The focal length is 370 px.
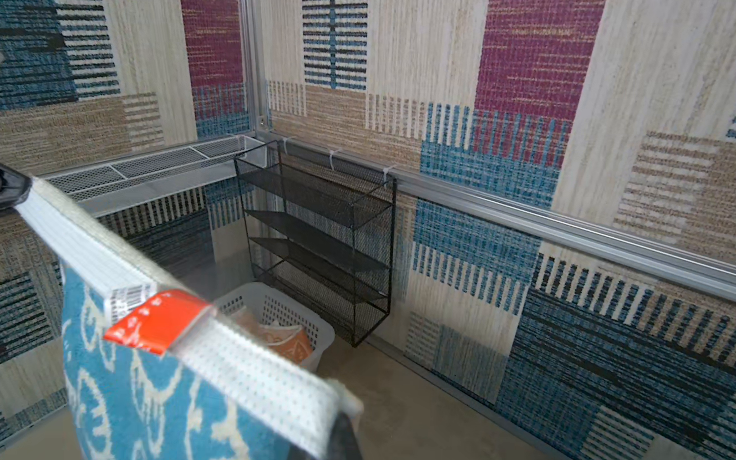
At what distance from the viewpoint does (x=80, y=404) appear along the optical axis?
164 millimetres

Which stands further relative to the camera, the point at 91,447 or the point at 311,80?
the point at 311,80

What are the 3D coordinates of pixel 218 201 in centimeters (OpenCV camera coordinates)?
(-36.4, -6.5, 87.1)

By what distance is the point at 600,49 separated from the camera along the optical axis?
18.85 inches

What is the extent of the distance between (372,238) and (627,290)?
427 millimetres

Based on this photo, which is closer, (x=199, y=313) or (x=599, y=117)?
(x=199, y=313)

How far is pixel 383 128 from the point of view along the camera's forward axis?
0.697m

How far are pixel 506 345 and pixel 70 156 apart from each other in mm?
830

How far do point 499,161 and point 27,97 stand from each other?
73.7 cm

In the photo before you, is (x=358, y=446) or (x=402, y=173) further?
(x=402, y=173)

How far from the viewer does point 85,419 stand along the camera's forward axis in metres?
0.162

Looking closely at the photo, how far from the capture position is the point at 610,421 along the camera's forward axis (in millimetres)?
641

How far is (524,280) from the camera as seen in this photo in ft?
2.128

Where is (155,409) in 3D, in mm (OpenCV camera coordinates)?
(-74, 58, 122)

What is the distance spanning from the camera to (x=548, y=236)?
0.550 m

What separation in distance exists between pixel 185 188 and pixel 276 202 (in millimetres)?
261

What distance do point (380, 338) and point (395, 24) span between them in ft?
2.013

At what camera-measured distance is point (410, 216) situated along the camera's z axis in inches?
29.17

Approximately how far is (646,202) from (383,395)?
0.513 meters

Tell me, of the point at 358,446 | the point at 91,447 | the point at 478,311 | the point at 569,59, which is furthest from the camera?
the point at 478,311

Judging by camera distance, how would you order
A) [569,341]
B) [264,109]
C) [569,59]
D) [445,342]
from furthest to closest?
[264,109]
[445,342]
[569,341]
[569,59]

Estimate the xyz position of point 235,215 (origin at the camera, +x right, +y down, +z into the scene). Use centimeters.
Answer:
(-34.3, -3.4, 92.6)

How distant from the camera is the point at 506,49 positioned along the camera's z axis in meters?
0.535
